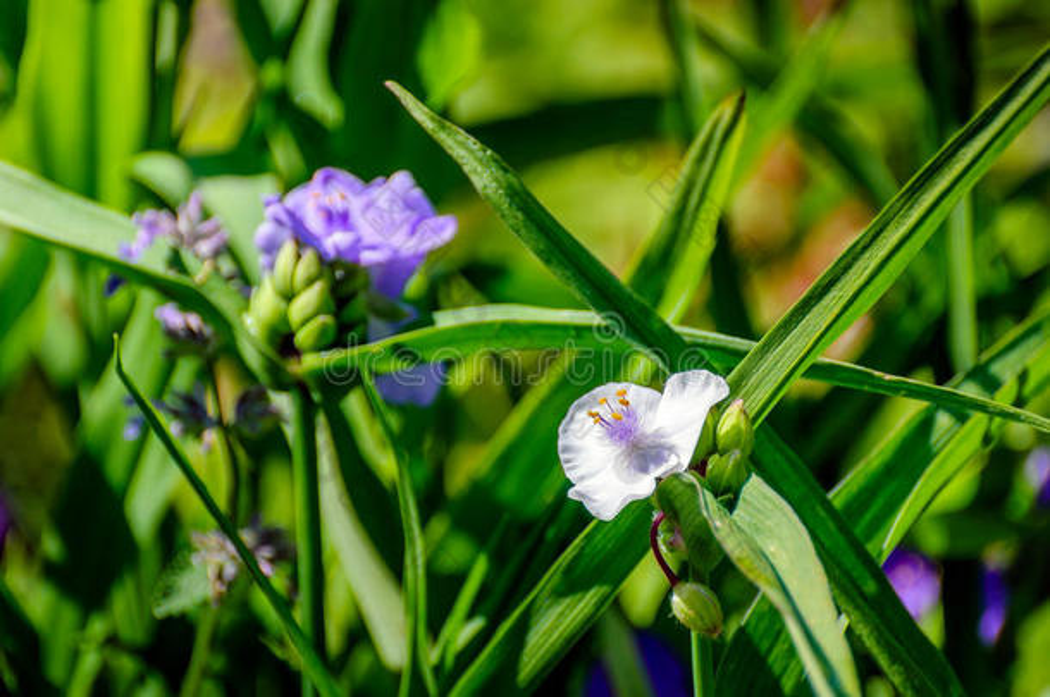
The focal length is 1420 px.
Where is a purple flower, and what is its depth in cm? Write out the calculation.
Position in the image: (358, 224)
Endpoints: (265, 214), (453, 234)
Size in the image = sqrt((453 - 265)**2 + (234 - 214)**2) = 189 px
Physical size ~ 3.5 cm
Distance = focal length * physical size / size in the image = 1420 * 3.5 / 189 = 26.3 cm
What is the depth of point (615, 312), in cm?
24.5
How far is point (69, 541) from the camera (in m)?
0.335
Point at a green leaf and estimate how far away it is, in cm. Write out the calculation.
Position in the image: (549, 234)
Endpoints: (388, 83), (680, 362)
Size in the image = sqrt((680 - 388)**2 + (362 - 83)**2) = 404 px
Physical size ~ 6.9 cm
Distance = focal length * physical size / size in the image = 1420 * 6.9 / 404 = 24.3 cm
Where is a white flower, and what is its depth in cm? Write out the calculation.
Position in the image: (634, 437)
Endpoints: (568, 491), (720, 377)
Size in the image = sqrt((720 - 568)**2 + (491 - 377)**2) = 190 px
Physical size ~ 2.9 cm
Distance = focal length * physical size / size in the image = 1420 * 2.9 / 190 = 21.7 cm
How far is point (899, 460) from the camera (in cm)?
27.7
